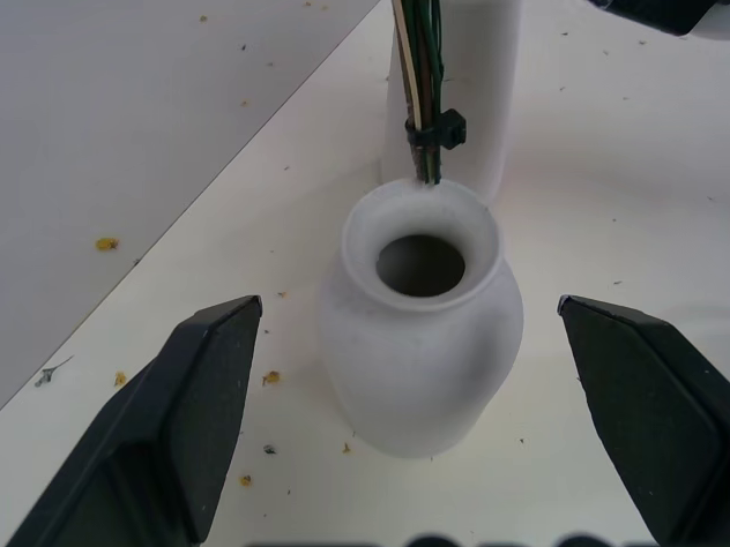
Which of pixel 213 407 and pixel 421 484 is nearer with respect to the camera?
pixel 213 407

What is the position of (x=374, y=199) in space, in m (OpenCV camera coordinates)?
(0.003, -0.021, 0.127)

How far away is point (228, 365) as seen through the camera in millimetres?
83

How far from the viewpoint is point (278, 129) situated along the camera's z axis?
343 mm

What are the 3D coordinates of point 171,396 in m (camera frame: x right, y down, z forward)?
(-0.027, 0.017, 0.064)

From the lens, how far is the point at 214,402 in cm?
7.5

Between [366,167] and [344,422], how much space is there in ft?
0.563

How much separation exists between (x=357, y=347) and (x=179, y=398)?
0.210 ft

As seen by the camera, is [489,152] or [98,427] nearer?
[98,427]

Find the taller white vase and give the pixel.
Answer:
[498,102]

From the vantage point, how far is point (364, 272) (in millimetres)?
114

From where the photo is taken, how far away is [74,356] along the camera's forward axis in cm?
25.5

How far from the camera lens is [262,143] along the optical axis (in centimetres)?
33.8

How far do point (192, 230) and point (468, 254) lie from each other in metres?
0.229

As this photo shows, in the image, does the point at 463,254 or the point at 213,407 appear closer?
the point at 213,407

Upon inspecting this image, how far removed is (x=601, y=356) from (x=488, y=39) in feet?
0.520

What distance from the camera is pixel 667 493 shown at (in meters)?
0.069

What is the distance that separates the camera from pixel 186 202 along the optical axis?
316 millimetres
